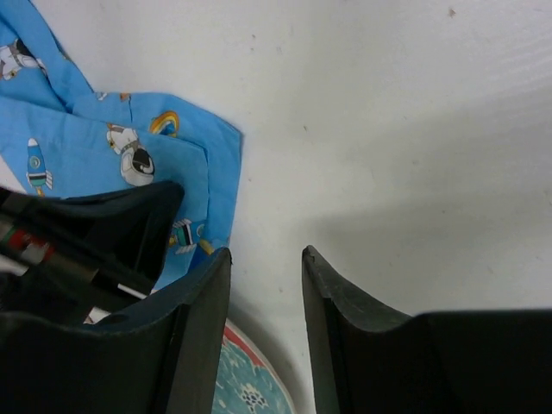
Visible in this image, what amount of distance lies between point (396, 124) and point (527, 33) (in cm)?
5.8

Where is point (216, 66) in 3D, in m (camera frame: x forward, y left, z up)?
(0.210, 0.038, 0.088)

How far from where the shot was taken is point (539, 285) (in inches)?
6.14

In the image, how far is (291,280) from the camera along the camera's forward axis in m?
0.250

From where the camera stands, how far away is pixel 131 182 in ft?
0.912

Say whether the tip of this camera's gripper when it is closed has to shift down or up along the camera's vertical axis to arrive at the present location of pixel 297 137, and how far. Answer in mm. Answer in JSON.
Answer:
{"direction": "up", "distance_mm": 61}

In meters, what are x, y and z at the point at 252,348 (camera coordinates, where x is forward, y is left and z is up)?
(0.293, 0.022, -0.119)

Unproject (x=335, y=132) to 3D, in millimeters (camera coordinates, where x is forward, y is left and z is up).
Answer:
(183, -31, 41)

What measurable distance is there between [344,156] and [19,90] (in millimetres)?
362

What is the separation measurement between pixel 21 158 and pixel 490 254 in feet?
1.221

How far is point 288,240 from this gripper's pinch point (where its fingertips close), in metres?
0.088

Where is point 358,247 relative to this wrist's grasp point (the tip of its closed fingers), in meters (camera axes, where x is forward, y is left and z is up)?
(0.056, -0.054, -0.004)

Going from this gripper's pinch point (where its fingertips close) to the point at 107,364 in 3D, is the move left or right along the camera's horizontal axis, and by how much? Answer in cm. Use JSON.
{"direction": "left", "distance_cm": 2.0}

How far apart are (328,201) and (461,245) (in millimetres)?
74

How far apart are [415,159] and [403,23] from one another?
60 millimetres

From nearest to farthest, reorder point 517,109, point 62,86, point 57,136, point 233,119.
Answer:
point 517,109
point 233,119
point 57,136
point 62,86

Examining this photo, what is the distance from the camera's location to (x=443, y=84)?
145mm

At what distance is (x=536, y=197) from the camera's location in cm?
14.3

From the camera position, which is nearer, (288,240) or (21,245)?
(21,245)

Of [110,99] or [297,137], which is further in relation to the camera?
[110,99]

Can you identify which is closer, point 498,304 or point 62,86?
point 498,304

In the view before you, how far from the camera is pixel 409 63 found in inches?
5.88

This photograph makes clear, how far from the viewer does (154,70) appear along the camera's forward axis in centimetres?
24.3

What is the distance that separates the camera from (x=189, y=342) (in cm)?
8.1

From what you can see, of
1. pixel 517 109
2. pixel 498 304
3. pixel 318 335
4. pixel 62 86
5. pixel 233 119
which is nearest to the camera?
pixel 318 335

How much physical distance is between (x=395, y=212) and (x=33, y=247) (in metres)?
0.176

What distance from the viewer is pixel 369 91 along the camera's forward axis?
164 millimetres
